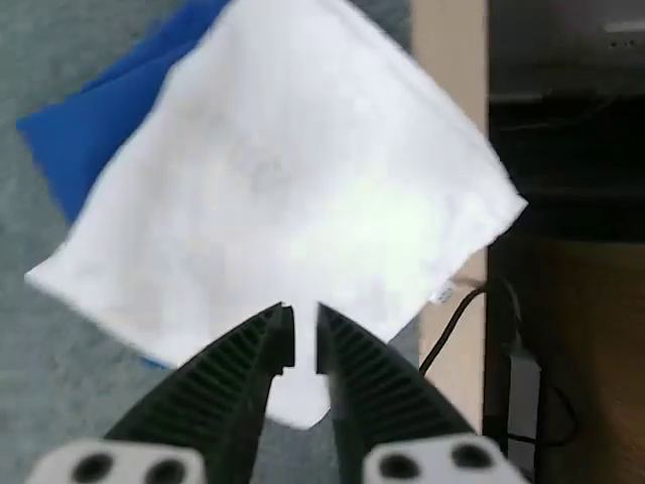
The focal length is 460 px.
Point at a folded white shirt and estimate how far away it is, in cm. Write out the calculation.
Pixel: (273, 193)
Endpoints: (158, 359), (414, 62)
Span in the image = √((414 - 158)² + (359 - 62)²) = 392 px
Actual span ≈ 21.6 cm
Distance from the camera = focal length × actual span / span in the image = 460 × 21.6 / 392 = 25.3 cm
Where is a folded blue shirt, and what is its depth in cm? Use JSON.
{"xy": [92, 121], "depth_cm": 25.8}
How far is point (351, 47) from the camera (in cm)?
23.7
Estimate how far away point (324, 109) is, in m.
0.24
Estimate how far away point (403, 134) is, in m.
0.24
